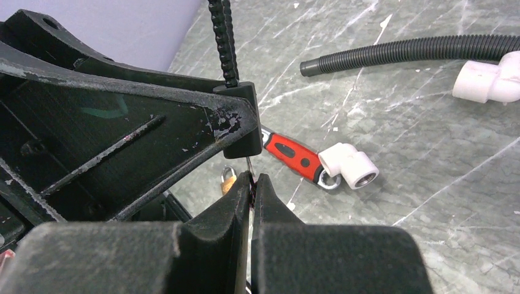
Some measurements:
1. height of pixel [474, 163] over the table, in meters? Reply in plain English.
Pixel [474, 163] is 0.000 m above the table.
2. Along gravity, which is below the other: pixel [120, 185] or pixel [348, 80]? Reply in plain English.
Of pixel [120, 185] and pixel [348, 80], pixel [348, 80] is lower.
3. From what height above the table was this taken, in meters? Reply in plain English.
The camera is 0.335 m above the table.
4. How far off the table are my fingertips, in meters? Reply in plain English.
To bring its tips level with the table, the hand must descend 0.219 m.
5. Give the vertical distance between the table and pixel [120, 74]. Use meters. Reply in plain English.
Pixel [120, 74] is 0.285 m above the table.
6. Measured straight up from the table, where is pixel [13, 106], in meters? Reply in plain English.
Measured up from the table, pixel [13, 106] is at 0.319 m.
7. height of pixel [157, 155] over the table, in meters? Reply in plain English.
Measured up from the table, pixel [157, 155] is at 0.277 m.
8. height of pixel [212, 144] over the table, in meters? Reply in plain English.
Pixel [212, 144] is 0.265 m above the table.
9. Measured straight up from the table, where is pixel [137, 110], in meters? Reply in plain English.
Measured up from the table, pixel [137, 110] is at 0.290 m.
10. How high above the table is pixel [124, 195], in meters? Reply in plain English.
Pixel [124, 195] is 0.279 m above the table.
